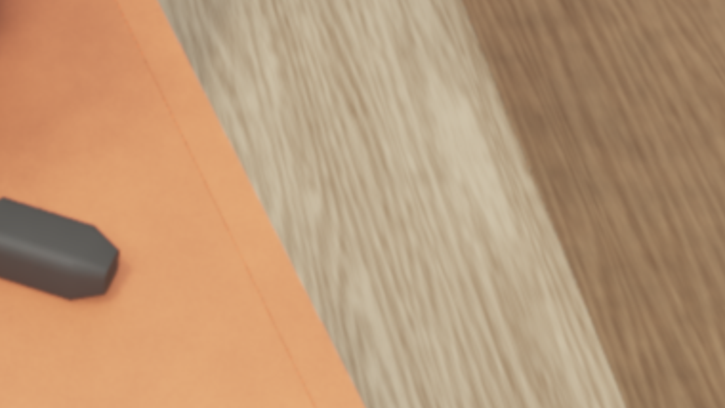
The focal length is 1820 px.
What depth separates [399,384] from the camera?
932 millimetres

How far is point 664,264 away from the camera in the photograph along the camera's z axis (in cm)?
199.7

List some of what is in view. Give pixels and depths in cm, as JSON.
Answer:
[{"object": "plug", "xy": [25, 244], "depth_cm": 34.4}]

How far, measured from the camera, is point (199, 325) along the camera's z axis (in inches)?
13.85

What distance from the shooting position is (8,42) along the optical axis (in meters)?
0.399
